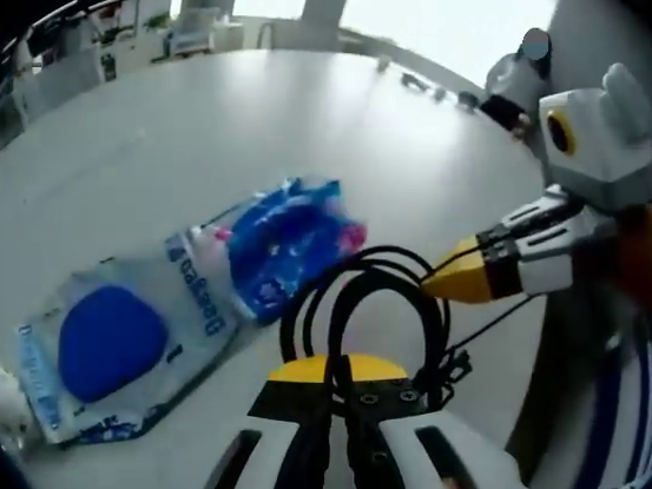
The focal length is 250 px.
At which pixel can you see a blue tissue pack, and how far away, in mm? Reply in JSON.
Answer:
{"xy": [288, 242], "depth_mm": 207}

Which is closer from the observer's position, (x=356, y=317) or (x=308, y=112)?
(x=356, y=317)

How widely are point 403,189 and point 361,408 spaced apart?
30.0cm

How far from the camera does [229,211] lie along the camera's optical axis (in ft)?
0.751

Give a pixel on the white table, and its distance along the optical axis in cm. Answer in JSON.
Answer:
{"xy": [223, 112], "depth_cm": 35.7}

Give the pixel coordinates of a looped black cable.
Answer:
(383, 306)

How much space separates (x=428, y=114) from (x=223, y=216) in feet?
2.138

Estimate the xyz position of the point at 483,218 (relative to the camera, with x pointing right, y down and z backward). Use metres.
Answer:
(0.248, -0.042, -0.337)

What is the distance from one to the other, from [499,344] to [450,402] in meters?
0.094

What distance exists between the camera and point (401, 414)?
5.9 centimetres

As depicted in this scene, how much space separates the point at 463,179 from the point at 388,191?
0.665ft

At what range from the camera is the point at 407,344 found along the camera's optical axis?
0.614 feet

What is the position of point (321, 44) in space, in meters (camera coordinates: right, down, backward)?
(-0.030, -1.081, -1.033)

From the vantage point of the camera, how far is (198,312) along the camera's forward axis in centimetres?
14.9

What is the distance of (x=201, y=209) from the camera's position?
8.83 inches

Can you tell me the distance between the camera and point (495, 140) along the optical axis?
28.58 inches

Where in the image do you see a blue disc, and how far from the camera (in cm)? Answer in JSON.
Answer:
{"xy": [123, 342], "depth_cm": 12.0}

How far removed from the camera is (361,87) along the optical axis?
614 mm

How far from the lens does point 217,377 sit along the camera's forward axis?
14.0cm

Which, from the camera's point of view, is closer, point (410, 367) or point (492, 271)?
point (492, 271)

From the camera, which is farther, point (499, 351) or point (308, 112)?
point (308, 112)
